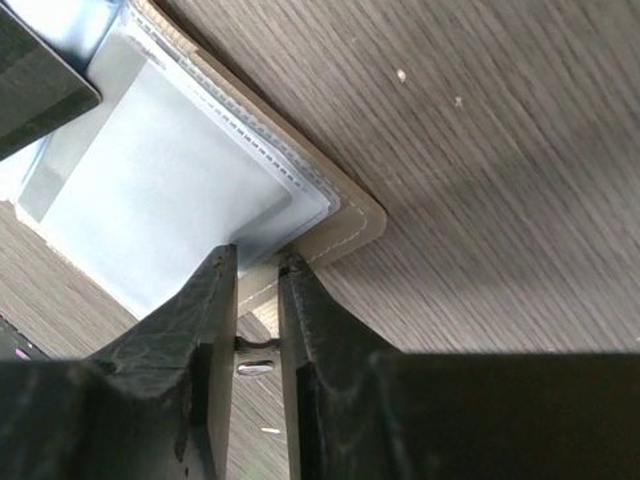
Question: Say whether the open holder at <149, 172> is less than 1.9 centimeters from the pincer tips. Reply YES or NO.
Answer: NO

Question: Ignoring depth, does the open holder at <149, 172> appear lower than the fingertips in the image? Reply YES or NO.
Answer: NO

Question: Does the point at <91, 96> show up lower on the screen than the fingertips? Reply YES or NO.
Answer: NO

